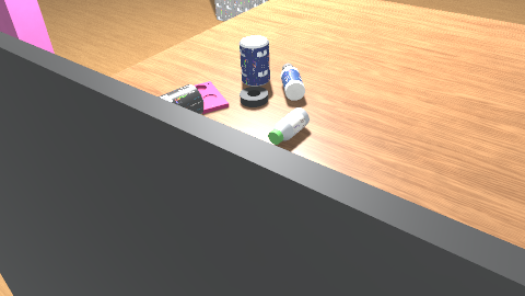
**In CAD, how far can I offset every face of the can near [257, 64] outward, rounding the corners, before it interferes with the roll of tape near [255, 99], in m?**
0.030

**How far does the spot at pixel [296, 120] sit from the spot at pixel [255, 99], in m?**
0.158

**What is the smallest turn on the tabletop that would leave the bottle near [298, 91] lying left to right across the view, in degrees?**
84

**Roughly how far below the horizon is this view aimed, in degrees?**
36

